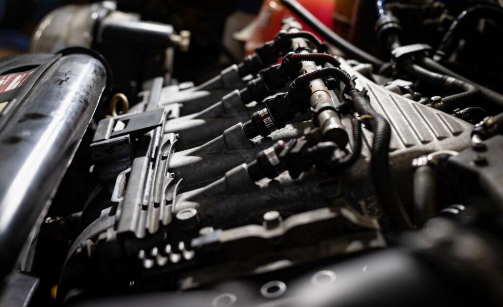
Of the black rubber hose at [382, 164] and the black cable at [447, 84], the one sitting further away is the black cable.
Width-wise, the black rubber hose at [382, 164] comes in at 2.0 centimetres.
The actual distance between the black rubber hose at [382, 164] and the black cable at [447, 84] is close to 27.3 centimetres.
